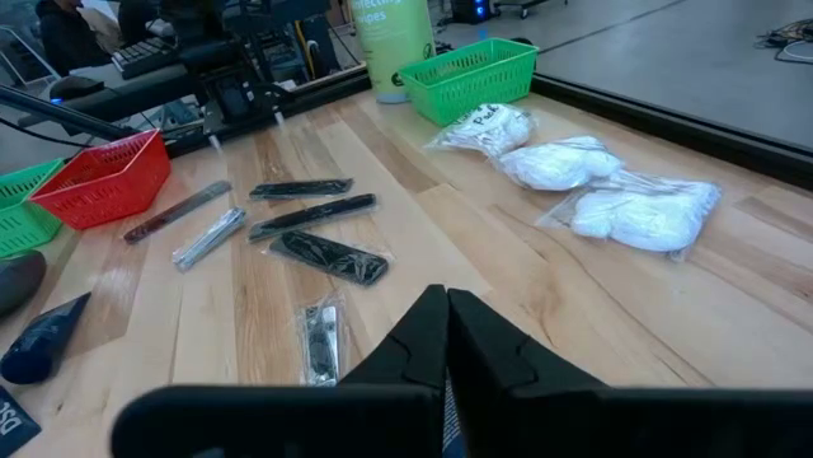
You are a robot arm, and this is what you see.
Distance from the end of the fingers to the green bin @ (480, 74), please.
43.2 cm
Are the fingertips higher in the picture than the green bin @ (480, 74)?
no
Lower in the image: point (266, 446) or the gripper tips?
point (266, 446)
